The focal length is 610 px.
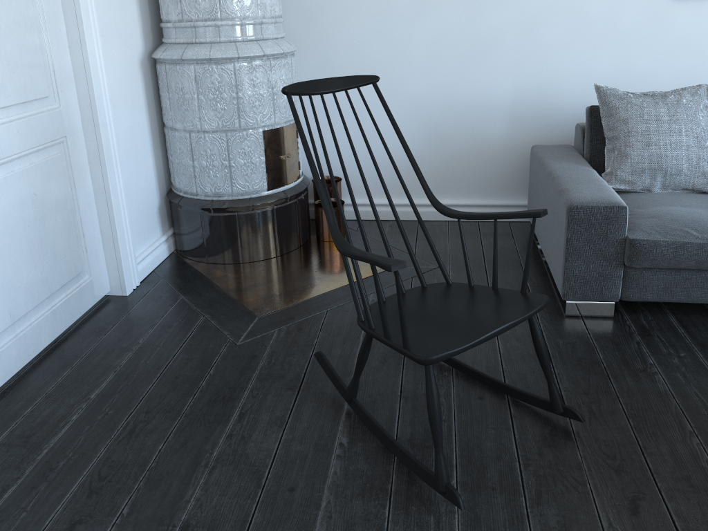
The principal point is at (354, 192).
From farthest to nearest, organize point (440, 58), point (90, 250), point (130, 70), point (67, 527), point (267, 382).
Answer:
point (440, 58), point (130, 70), point (90, 250), point (267, 382), point (67, 527)

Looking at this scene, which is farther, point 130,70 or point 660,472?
point 130,70

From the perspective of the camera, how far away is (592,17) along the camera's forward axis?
10.4 feet

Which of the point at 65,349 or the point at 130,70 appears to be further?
the point at 130,70

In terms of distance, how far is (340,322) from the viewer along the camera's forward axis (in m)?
2.48

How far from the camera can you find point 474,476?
1.66 m

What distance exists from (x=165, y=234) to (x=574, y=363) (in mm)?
2102

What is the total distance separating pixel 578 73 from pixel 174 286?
2346 mm

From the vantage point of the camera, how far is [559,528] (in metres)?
1.48

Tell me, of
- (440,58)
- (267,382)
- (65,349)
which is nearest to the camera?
(267,382)

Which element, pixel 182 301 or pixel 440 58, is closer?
pixel 182 301

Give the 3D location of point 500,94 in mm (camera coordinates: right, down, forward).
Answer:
(807, -541, 3346)

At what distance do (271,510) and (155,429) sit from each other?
0.52m

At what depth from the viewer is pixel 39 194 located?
7.52 ft

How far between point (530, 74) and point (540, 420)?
200cm

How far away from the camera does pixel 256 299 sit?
2.70 metres

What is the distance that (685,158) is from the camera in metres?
2.63

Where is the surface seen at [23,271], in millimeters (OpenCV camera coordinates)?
(-1199, 284, 2206)

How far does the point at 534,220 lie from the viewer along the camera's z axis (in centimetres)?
180

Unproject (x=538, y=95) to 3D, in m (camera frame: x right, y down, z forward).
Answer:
(1.00, -0.53, 3.32)

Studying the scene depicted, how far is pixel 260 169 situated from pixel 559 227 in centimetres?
143

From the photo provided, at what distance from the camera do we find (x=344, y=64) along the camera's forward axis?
3.41m

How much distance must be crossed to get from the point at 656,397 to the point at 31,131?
7.71ft
